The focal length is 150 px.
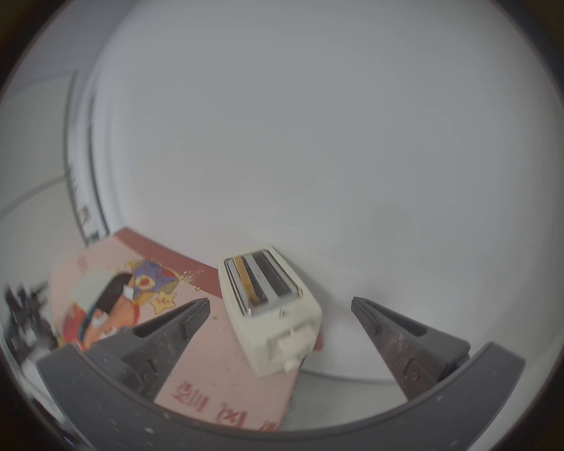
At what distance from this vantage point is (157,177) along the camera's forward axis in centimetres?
43.8

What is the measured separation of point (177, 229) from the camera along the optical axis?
1.613 feet

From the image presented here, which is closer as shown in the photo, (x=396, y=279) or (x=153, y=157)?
(x=396, y=279)

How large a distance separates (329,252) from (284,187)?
15.2 centimetres

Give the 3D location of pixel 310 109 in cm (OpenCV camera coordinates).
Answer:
(4.6, -18.7, 20.8)

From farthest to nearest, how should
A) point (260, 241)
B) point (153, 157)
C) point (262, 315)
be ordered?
1. point (153, 157)
2. point (260, 241)
3. point (262, 315)

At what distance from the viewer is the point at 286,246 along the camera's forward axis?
1.076 ft

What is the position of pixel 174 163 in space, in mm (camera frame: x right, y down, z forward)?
(-314, -184, 374)

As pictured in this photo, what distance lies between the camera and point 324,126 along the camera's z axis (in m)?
0.211

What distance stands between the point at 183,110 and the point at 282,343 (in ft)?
1.744

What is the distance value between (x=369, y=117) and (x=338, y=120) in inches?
1.89

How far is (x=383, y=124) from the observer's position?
0.175m

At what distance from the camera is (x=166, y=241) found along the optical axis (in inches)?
22.60

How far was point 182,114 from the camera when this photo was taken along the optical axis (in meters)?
0.302

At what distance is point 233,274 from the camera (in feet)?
0.885

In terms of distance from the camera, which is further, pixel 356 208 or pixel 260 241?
pixel 260 241

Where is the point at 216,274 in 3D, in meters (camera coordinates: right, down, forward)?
(-0.214, 0.160, 0.463)

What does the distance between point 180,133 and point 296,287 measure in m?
0.471

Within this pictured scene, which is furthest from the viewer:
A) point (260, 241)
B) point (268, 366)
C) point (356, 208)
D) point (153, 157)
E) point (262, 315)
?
point (153, 157)

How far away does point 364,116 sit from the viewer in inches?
7.13

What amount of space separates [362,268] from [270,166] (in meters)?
0.265

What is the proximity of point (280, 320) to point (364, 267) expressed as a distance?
7.48 inches

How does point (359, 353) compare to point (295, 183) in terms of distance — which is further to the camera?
point (359, 353)
